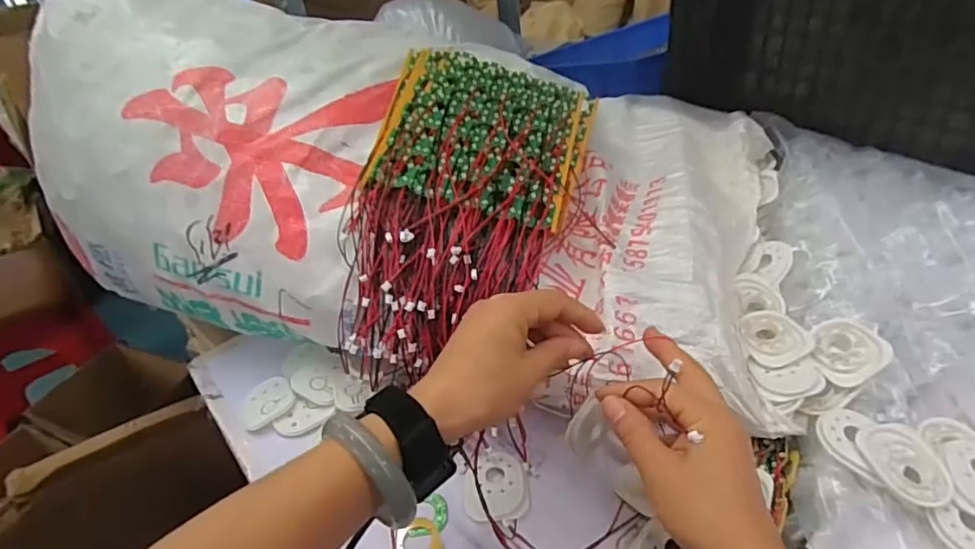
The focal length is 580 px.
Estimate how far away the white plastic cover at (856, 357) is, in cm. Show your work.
Endpoints: (812, 353), (893, 353)
True span: about 6.3 cm
Apparent span = 893 - 812 = 81 px
Depth = focal length * true span / apparent span = 580 * 6.3 / 81 = 45.1 cm
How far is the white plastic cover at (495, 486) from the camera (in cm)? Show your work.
Endpoints: (496, 449), (496, 521)
True span: about 5.6 cm
Apparent span = 521 - 449 = 72 px
Depth = focal length * true span / apparent span = 580 * 5.6 / 72 = 45.1 cm
